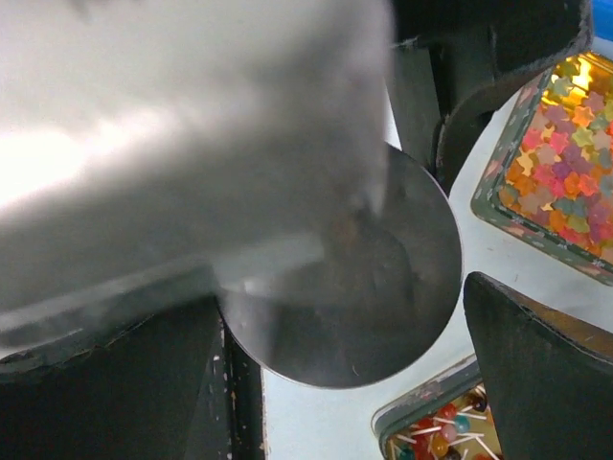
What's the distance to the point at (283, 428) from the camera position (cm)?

36 centimetres

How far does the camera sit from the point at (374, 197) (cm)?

13 centimetres

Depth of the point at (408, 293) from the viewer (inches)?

5 inches

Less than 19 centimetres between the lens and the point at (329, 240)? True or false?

true

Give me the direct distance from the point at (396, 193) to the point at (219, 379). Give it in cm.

29 centimetres

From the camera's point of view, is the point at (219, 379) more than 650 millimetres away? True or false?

false

